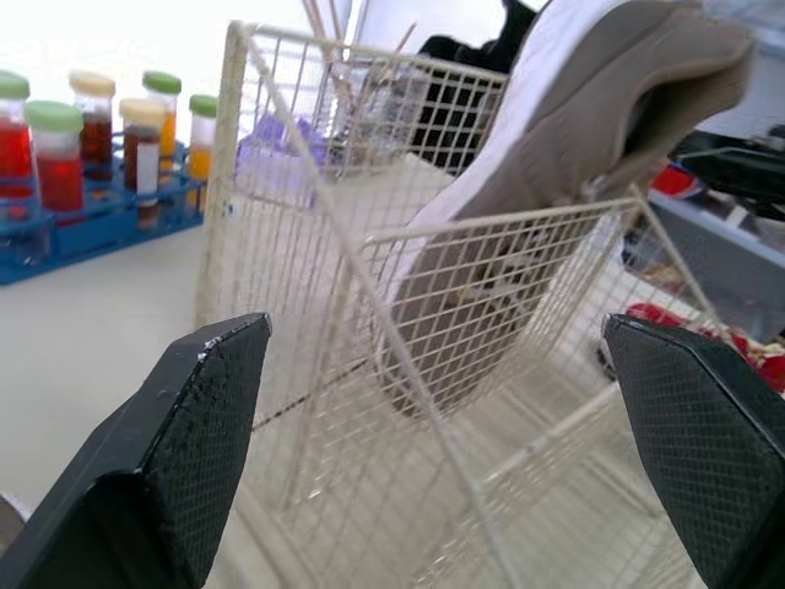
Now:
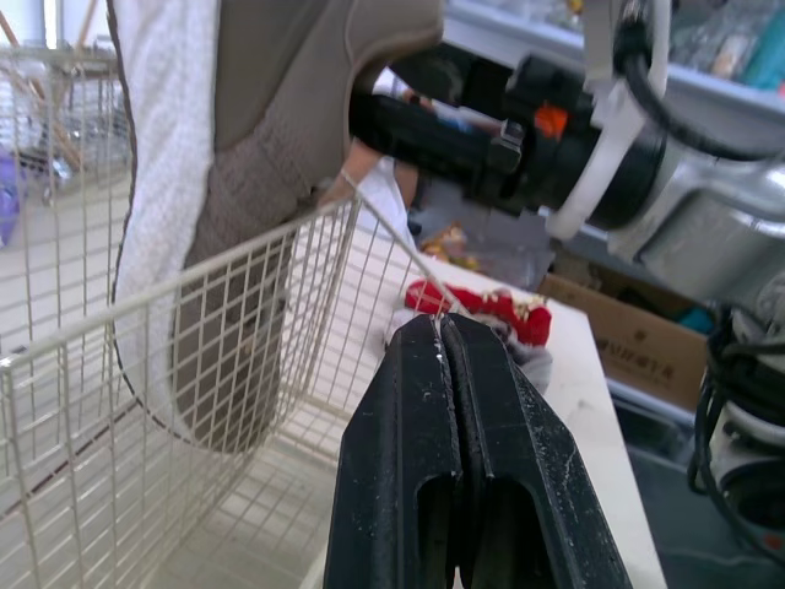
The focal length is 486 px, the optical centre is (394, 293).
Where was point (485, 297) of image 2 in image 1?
[715, 332]
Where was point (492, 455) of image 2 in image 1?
on the gripper
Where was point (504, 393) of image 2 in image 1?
on the gripper
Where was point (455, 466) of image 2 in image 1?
on the gripper
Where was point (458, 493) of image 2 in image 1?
on the gripper
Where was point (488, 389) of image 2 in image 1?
on the gripper
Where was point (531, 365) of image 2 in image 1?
hidden
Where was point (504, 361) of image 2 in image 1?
on the gripper
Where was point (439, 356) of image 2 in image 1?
on the gripper
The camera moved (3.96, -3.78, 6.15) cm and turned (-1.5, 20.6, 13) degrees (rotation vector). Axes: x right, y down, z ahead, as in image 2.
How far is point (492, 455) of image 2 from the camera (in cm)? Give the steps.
In image 1: it moves with the camera, so can't triangulate
Estimated depth ≈ 5.9 cm
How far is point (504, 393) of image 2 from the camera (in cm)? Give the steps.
In image 1: it moves with the camera, so can't triangulate
Estimated depth ≈ 6.8 cm
